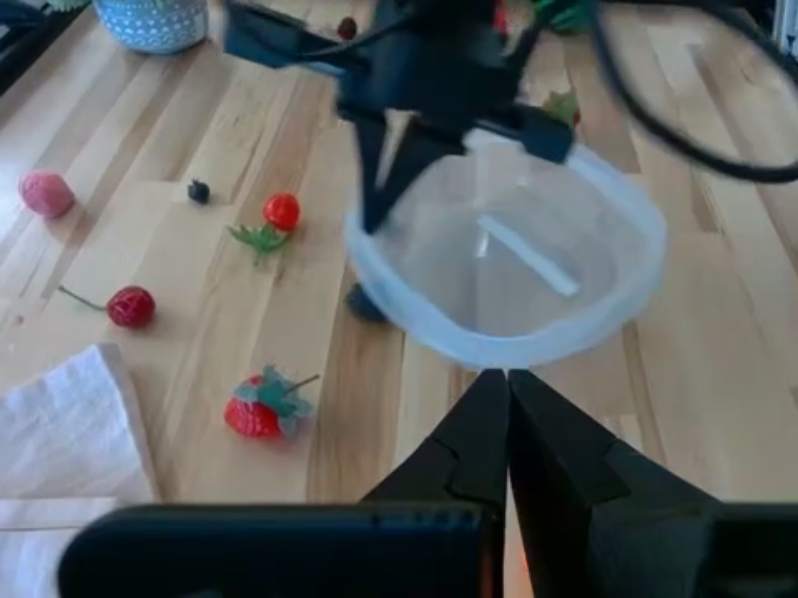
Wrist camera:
Q1. Is the small red strawberry at <265, 414> left or right of the gripper, and by how much?
A1. About 11.4 centimetres left, I think.

Q2. how far do the fingers have to go forward to get to the small red strawberry at <265, 414>
A2. Around 14.2 centimetres to go.

